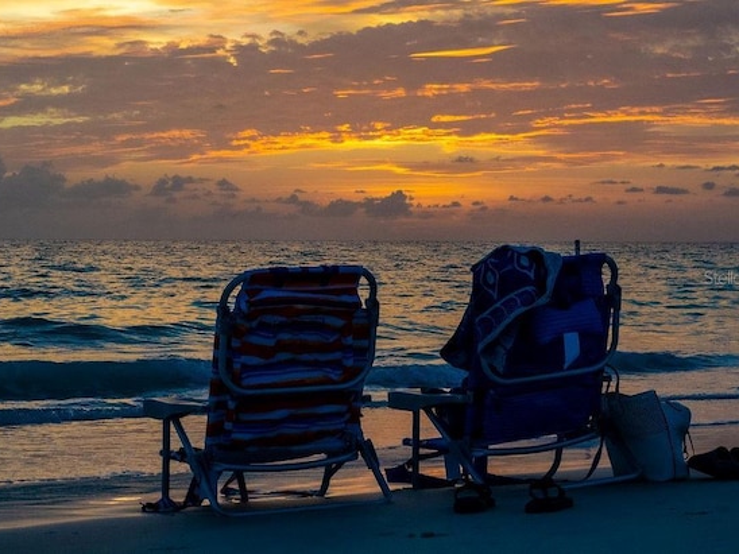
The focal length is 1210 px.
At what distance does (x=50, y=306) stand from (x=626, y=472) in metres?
23.3

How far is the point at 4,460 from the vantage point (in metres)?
9.00

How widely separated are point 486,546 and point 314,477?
3.41 m

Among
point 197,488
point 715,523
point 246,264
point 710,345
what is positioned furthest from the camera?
point 246,264

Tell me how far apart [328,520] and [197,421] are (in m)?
5.89

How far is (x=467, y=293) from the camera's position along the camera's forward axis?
37423 millimetres

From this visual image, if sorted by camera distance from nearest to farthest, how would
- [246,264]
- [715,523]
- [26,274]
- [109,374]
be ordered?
[715,523] < [109,374] < [26,274] < [246,264]

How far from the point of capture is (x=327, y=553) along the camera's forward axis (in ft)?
14.9

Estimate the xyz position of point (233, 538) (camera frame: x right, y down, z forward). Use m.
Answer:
(-0.56, 1.07, 4.95)

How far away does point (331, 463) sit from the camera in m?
5.65

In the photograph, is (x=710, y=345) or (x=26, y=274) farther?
(x=26, y=274)

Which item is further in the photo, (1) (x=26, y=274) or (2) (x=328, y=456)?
(1) (x=26, y=274)

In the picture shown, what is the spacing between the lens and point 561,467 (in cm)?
820

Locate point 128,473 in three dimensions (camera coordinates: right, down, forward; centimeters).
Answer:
(-164, 134, 821)

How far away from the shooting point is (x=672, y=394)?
1482 centimetres

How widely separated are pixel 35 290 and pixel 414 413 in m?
27.7

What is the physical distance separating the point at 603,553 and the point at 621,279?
44441 millimetres

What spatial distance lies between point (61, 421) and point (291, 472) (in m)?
4.35

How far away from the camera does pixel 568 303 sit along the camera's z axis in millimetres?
5803

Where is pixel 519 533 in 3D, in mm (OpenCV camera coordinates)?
(591, 1008, 4767)

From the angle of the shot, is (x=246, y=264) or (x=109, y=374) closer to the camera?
(x=109, y=374)

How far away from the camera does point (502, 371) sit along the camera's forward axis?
570 cm

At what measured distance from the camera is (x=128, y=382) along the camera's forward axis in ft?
54.3
